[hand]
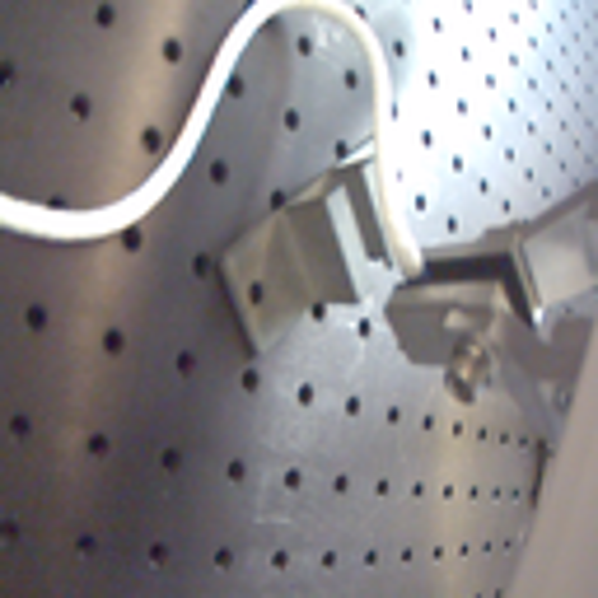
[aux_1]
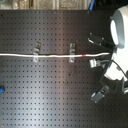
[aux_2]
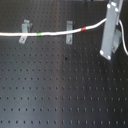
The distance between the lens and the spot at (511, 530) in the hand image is 27.0 cm.
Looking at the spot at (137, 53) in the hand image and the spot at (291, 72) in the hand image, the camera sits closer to the spot at (137, 53) in the hand image.
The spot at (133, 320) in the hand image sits 14.1 cm from the camera.
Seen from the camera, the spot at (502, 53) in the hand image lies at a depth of 25.9 cm.
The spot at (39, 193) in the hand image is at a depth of 12.4 cm.
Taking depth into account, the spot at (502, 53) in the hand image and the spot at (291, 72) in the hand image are 15.6 cm apart.
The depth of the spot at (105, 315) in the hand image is 13.5 cm.
